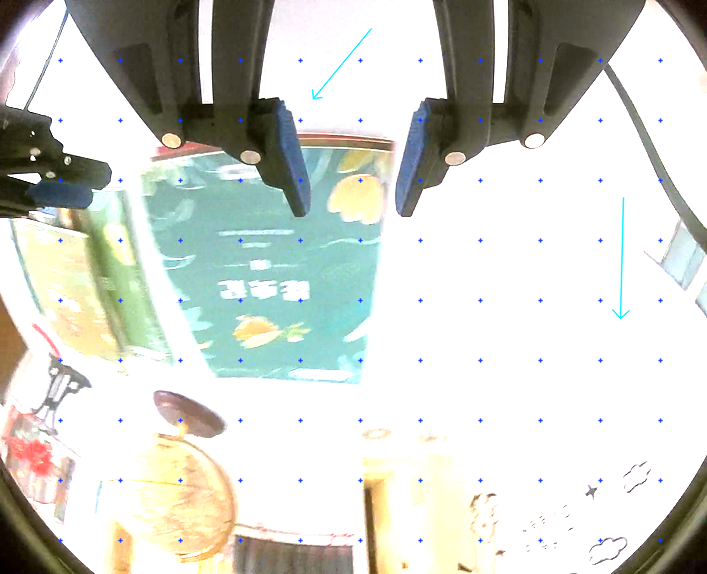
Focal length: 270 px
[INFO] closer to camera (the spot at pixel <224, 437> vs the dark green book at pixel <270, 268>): the dark green book at pixel <270, 268>
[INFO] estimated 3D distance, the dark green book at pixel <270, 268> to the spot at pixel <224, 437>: 42 cm
